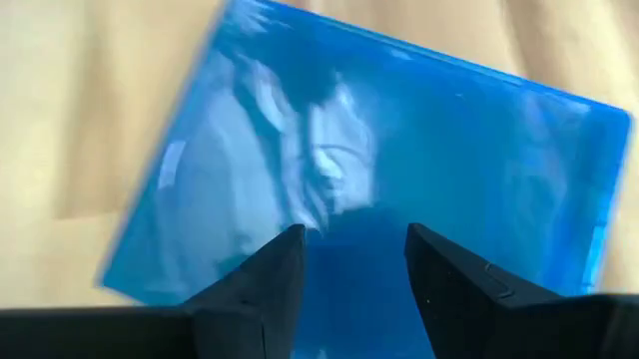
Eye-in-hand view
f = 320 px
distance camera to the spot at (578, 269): 0.121 m
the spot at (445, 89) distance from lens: 0.136 m
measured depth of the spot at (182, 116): 0.147 m
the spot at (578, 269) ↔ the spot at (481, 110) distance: 0.071 m
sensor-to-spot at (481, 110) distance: 0.133 m
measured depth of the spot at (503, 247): 0.123 m
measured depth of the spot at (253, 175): 0.139 m
